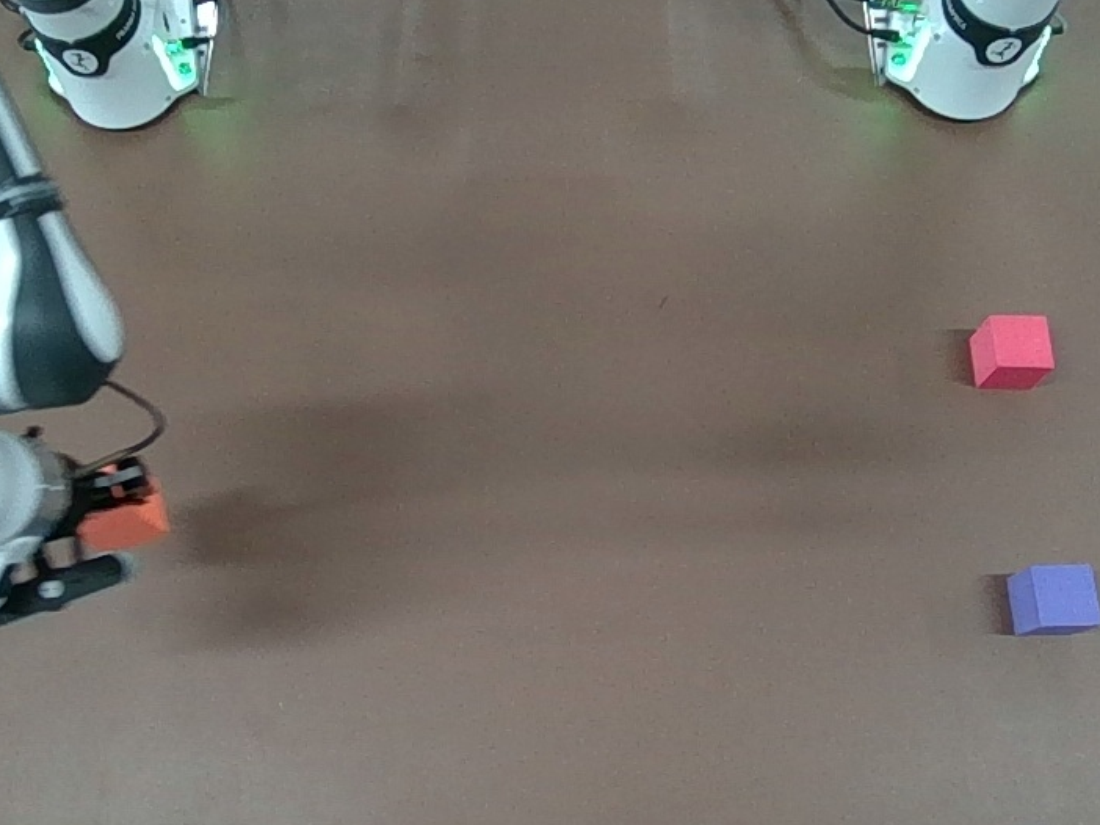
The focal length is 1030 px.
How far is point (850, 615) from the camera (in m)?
1.06
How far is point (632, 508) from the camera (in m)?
1.11
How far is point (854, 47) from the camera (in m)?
1.32
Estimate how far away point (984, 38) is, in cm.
116.4
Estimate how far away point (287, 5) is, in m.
1.35
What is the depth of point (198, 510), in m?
1.12
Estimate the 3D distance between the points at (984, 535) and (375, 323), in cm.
70.6
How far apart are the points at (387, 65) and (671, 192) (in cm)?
40.4
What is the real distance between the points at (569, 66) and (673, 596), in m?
0.68
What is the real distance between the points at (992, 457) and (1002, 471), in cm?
1.8
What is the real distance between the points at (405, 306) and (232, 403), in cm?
22.4
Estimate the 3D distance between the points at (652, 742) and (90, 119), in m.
1.01
